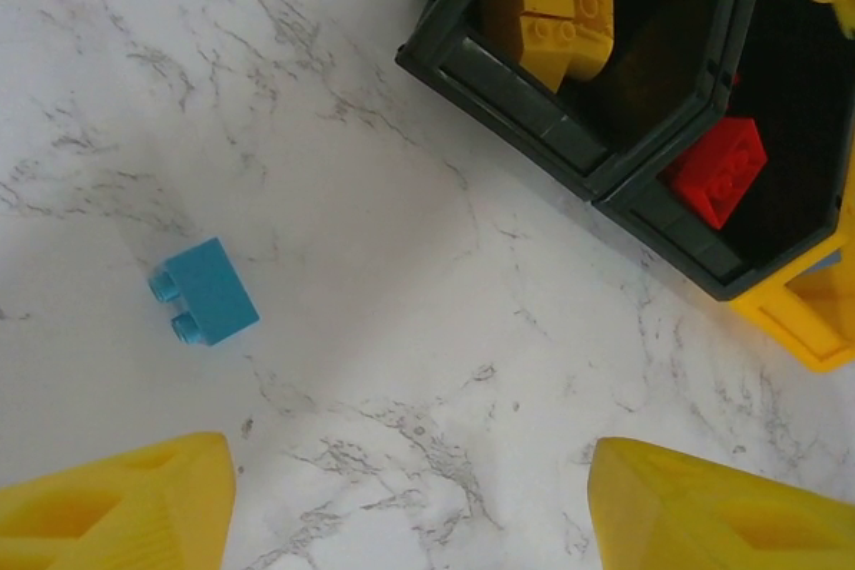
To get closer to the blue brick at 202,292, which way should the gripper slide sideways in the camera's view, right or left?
left

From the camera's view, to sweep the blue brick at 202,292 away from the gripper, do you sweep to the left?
yes

